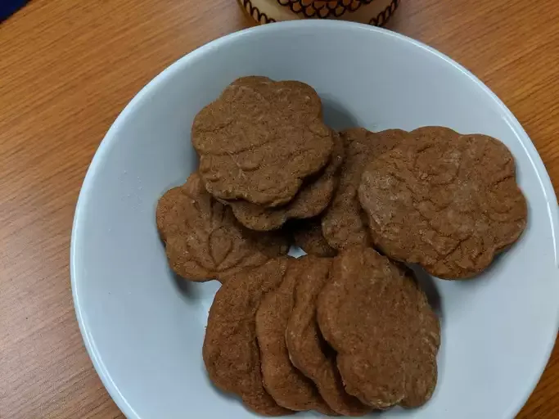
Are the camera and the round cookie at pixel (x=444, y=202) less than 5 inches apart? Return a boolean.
False
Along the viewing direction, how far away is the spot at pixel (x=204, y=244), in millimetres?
Roughly 330 millimetres.
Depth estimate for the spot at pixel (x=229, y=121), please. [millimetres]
Roughly 316 millimetres.
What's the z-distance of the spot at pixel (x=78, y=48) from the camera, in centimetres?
Roughly 37.3 centimetres.
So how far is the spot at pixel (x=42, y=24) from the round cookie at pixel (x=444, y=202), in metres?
Roughly 0.204 metres.
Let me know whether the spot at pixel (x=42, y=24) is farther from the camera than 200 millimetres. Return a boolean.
True
